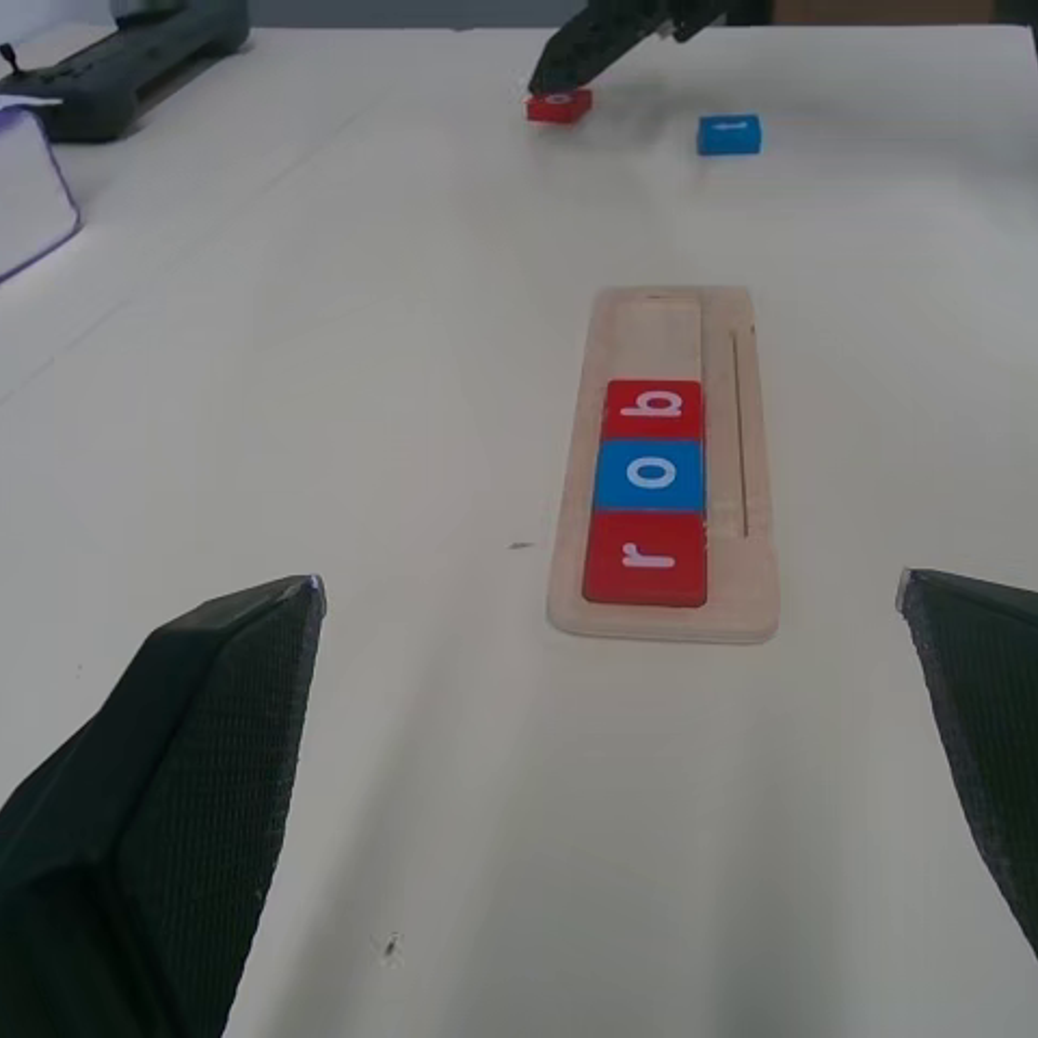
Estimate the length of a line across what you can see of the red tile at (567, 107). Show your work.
Actual size ≈ 3.7 cm
Edges: (526, 107), (591, 107)
Size in the image = 591 - 526 = 65 px
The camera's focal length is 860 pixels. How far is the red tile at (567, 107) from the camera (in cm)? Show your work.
Depth = focal length × actual size / size in the image = 860 × 3.7 / 65 = 49.0 cm
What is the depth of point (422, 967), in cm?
17.2
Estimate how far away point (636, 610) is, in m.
0.229
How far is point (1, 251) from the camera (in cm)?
40.6
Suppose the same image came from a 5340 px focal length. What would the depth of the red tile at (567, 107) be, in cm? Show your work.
Depth = focal length × actual size / size in the image = 5340 × 3.7 / 65 = 304.0 cm
